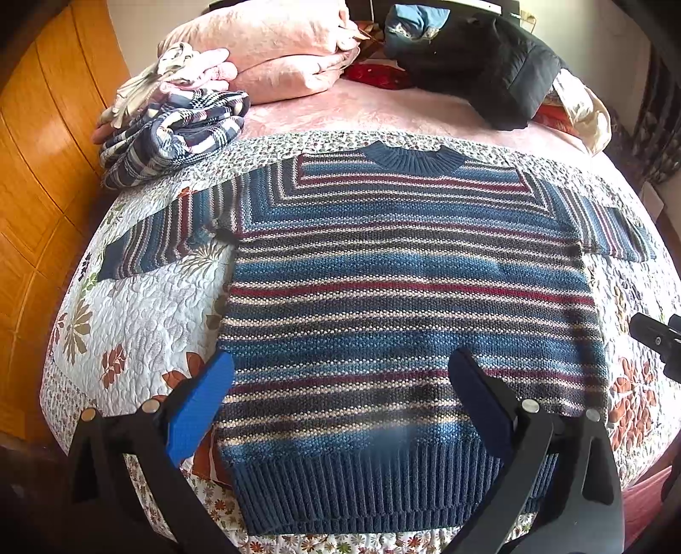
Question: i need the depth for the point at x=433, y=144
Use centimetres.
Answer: 46.4cm, roughly.

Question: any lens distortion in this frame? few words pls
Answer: Yes, strong wide-angle curvature

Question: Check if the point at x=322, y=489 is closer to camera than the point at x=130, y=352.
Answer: Yep.

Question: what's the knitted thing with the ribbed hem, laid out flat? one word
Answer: Sweater

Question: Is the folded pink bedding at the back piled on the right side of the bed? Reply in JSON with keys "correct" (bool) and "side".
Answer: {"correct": false, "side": "left"}

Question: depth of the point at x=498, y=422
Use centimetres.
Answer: It's about 6.6cm away.

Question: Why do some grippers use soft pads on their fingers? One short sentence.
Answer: Soft pads add grip and spread the force so objects are less likely to slip or get damaged.

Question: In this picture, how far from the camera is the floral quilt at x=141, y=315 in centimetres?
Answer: It's about 31.0cm away.

